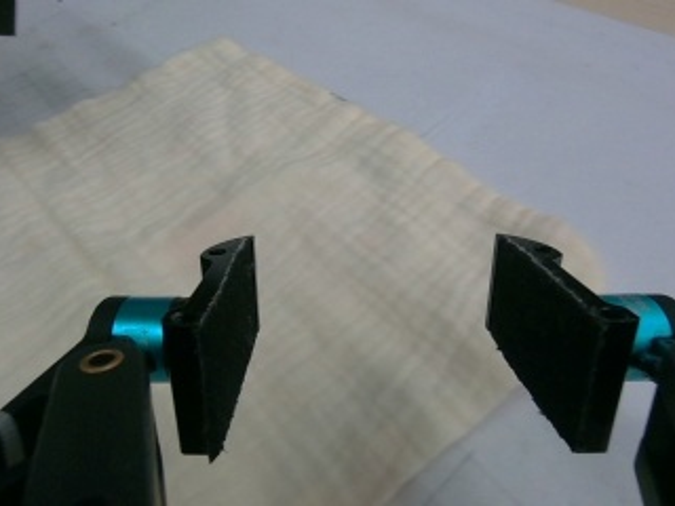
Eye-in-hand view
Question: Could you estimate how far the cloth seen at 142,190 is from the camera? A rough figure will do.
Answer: 23 cm.

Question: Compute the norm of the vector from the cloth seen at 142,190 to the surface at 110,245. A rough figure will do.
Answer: 4 cm.

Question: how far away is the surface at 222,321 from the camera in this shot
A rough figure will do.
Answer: 8 cm.

